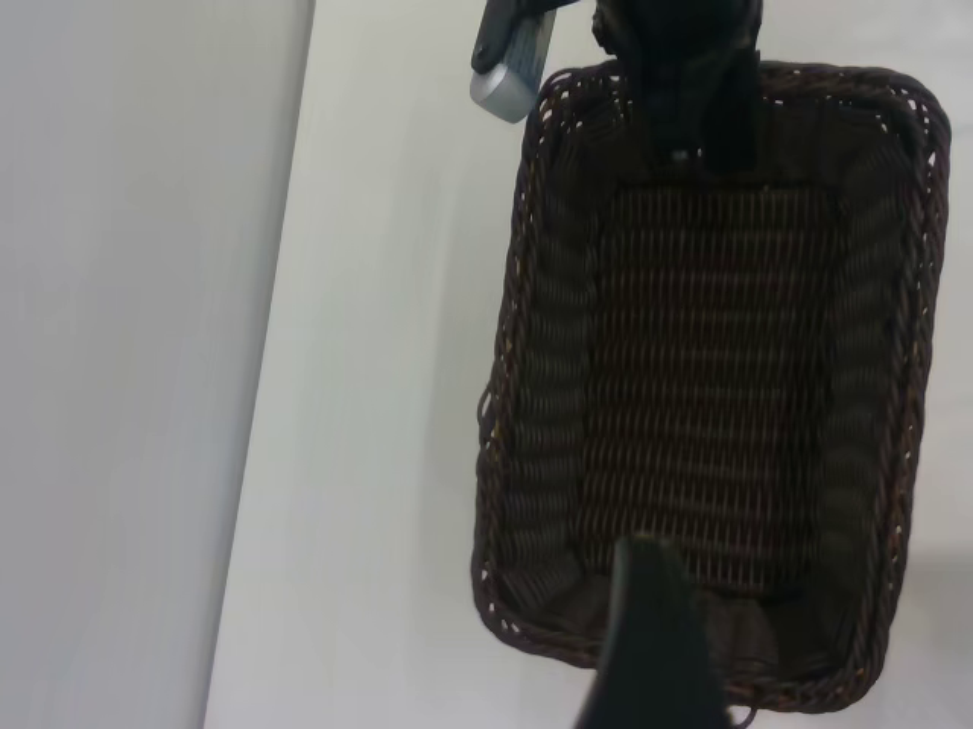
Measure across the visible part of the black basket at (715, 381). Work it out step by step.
Actual span ≈ 21.4 cm
Opposite edges: (494, 349), (924, 402)
Span in pixels = √((924 − 494)² + (402 − 349)²) = 433 px
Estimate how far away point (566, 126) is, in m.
0.52
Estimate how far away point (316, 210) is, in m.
0.73
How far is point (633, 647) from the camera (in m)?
0.10
